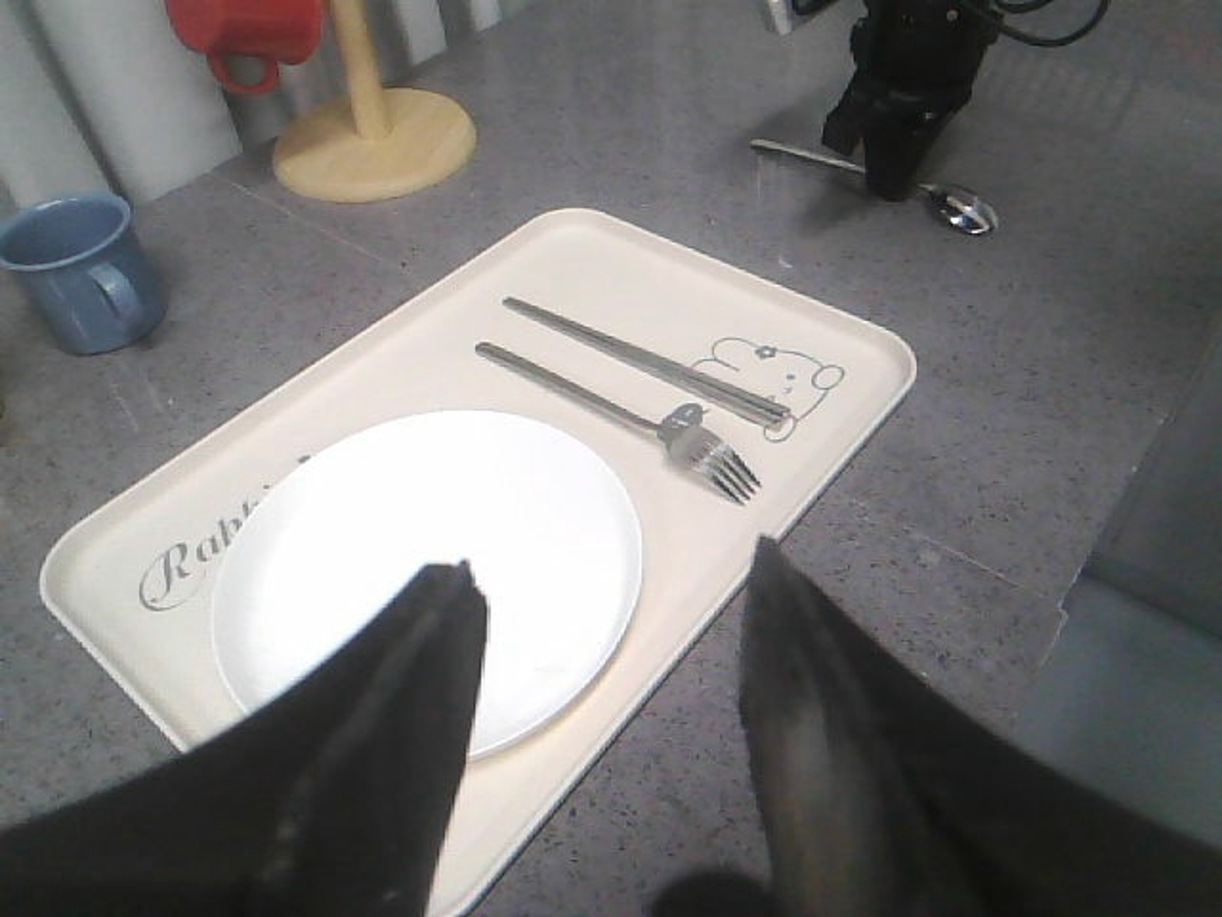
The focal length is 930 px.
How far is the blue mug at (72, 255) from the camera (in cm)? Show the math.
Real size ~ 9.2 cm
Opposite edges: (51, 201), (110, 350)
Size in pixels = sqrt((110 - 51)**2 + (350 - 201)**2) = 160 px
Distance = focal length * real size / size in pixels = 930 * 9.2 / 160 = 53.5 cm
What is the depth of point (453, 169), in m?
0.677
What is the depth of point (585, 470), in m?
0.441
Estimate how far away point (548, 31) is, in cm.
84.3
